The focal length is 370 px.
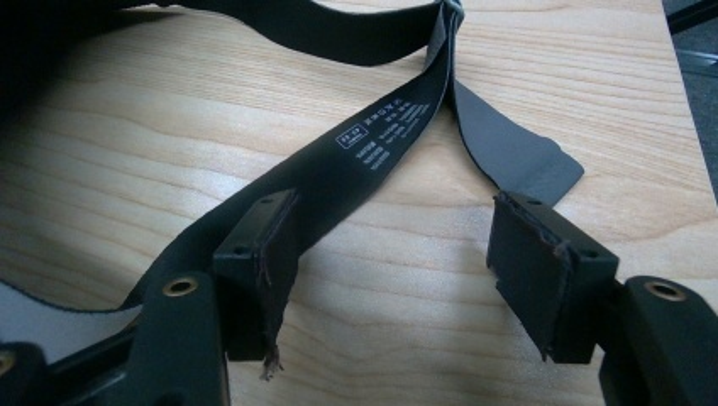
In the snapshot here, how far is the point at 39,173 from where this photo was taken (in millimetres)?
125

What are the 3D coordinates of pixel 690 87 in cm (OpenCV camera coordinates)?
(89.1, -31.0, 98.4)

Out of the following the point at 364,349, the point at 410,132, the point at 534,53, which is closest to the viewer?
the point at 364,349

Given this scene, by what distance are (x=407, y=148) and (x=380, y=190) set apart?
0.68 inches

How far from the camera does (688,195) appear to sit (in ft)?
0.395

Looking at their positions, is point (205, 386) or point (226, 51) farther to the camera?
point (226, 51)

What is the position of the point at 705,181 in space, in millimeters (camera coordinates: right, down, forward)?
(117, -7, 123)

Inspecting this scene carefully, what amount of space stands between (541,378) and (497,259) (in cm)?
3.2

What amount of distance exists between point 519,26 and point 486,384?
149 mm

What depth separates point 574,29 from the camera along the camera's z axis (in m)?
0.162

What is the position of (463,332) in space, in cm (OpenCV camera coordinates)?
(2.8, 3.5, 9.9)

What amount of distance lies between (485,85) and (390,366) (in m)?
0.111

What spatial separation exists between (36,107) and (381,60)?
13.5 cm

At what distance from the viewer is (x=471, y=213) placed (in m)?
0.117

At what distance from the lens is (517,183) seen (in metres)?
0.116

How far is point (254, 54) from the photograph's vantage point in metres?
0.155

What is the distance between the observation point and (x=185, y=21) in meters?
0.167

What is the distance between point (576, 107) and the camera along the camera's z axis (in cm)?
14.0

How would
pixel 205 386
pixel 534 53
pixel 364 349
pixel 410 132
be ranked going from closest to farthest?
pixel 205 386 < pixel 364 349 < pixel 410 132 < pixel 534 53

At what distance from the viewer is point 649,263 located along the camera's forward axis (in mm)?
109

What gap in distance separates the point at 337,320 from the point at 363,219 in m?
0.032

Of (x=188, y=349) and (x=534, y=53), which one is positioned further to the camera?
(x=534, y=53)

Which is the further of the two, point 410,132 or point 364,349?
point 410,132
